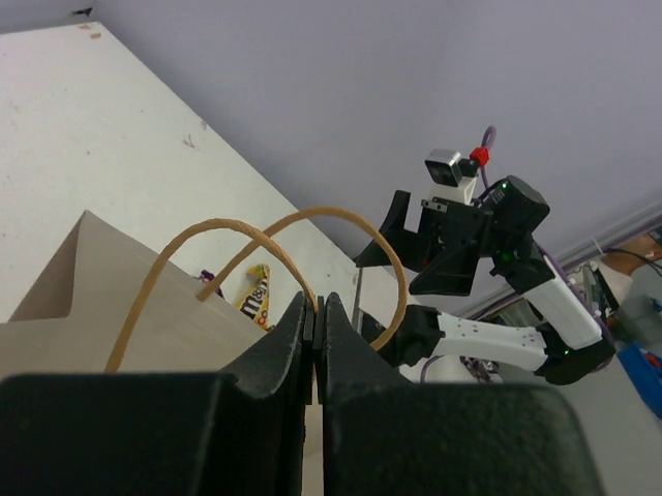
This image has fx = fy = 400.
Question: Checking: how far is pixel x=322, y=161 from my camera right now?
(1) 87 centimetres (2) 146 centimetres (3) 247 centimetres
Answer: (1) 87 centimetres

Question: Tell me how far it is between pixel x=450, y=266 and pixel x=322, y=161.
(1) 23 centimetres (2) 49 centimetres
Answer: (2) 49 centimetres

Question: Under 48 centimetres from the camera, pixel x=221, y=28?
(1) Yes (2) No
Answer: (2) No

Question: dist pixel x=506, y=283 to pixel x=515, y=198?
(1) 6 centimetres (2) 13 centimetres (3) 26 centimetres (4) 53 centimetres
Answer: (4) 53 centimetres

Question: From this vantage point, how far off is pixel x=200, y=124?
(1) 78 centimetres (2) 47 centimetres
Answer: (1) 78 centimetres

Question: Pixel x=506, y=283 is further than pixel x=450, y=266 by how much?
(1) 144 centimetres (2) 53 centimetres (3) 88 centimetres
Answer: (2) 53 centimetres

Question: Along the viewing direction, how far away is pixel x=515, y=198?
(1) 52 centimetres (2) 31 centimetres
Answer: (1) 52 centimetres

